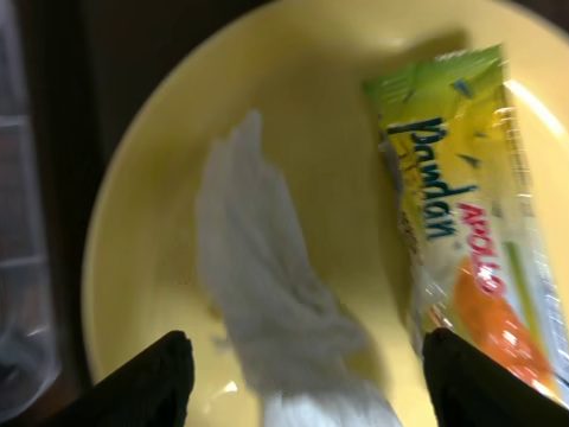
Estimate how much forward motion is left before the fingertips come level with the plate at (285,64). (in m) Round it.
Approximately 0.06 m.
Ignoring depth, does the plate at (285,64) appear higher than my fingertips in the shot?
Yes.
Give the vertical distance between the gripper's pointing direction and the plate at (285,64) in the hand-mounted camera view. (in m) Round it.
Up: 0.06 m.
